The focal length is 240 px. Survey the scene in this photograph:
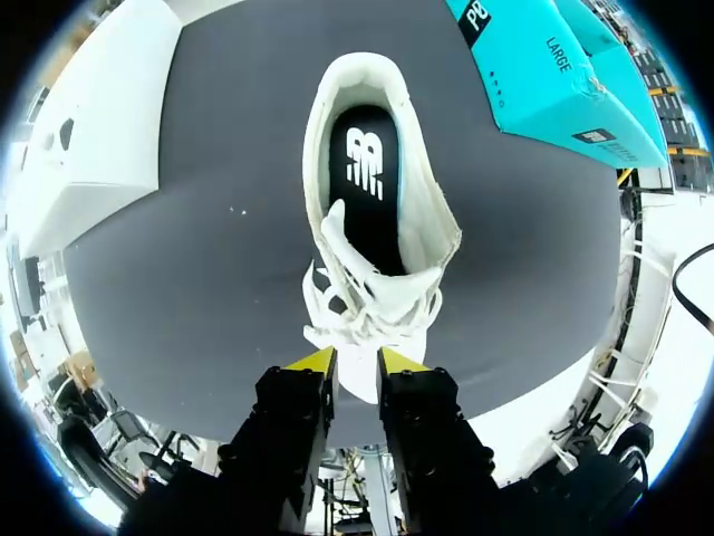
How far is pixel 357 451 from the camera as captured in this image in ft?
2.71

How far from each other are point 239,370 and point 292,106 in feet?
1.00

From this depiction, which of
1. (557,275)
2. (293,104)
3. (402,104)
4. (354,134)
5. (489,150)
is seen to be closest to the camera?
(402,104)

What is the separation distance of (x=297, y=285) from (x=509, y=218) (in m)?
0.25

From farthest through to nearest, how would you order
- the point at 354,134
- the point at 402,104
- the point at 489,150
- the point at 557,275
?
the point at 557,275 > the point at 489,150 > the point at 354,134 > the point at 402,104

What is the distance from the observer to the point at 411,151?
13.2cm

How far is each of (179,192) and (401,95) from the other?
0.24 metres

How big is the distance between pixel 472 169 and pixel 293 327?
0.837 feet

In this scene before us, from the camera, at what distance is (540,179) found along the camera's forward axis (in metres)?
0.23

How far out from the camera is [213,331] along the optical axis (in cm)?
23.1

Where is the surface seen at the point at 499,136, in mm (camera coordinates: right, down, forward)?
(166, -149, 214)

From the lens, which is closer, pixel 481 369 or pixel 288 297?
pixel 288 297

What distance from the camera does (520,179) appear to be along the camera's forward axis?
0.23 meters

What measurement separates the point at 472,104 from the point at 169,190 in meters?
0.36

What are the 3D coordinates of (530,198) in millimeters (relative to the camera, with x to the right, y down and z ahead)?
(214, -81, 230)

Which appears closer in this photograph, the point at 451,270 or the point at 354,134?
the point at 354,134

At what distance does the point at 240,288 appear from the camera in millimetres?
225

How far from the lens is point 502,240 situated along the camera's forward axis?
23.7cm

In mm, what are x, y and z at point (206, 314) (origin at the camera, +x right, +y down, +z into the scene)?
(-175, 59, 227)

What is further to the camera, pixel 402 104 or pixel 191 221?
pixel 191 221

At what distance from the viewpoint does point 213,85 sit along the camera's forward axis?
17.8cm

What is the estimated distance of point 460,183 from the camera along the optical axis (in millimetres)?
222

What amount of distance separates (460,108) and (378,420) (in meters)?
0.40
